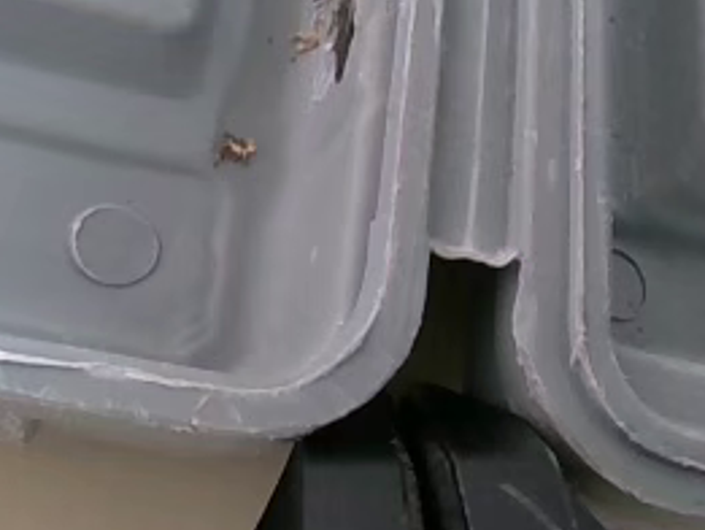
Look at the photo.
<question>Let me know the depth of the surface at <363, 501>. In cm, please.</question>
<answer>Around 7.2cm.</answer>
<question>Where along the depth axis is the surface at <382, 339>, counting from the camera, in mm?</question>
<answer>About 77mm from the camera.</answer>
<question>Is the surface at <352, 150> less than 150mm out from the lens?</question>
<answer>yes</answer>
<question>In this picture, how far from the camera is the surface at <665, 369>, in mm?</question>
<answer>I'd estimate 86mm.</answer>
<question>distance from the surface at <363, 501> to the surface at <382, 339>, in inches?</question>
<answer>Estimated: 0.5in.</answer>
